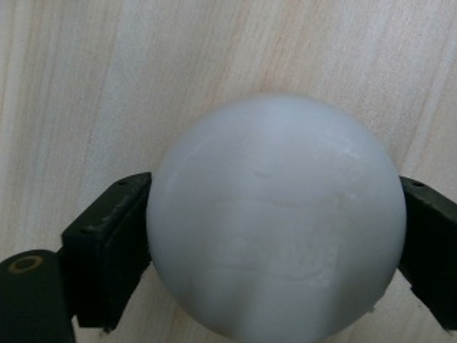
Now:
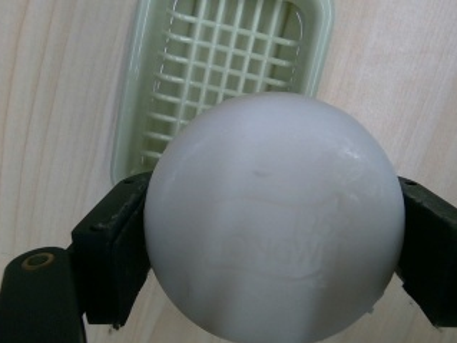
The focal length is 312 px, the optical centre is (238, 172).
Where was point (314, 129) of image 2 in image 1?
moved
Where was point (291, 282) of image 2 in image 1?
moved
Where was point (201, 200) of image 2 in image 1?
moved
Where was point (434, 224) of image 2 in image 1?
on the gripper
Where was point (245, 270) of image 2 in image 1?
moved
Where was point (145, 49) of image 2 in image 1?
out of view
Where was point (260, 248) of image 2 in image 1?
moved
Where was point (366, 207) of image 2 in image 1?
moved
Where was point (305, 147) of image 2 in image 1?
moved
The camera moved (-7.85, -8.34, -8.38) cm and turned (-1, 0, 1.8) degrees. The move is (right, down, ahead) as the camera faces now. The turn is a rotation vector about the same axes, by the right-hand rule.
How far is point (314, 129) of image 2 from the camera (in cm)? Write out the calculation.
Match in image 1: it moved, so can't triangulate
Depth by eye ≈ 7.0 cm
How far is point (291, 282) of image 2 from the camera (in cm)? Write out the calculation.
Match in image 1: it moved, so can't triangulate
Depth by eye ≈ 7.2 cm
